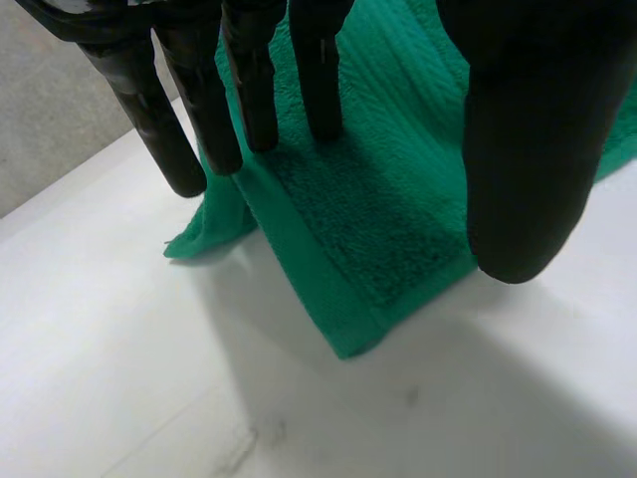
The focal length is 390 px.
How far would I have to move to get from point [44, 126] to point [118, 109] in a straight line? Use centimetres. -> around 9.8 centimetres
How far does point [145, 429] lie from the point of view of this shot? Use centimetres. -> around 13.9 centimetres
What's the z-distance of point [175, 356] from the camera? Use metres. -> around 0.159 metres
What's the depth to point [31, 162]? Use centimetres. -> around 54.0 centimetres
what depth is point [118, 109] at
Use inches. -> around 22.2 inches
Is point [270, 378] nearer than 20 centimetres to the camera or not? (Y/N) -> Y
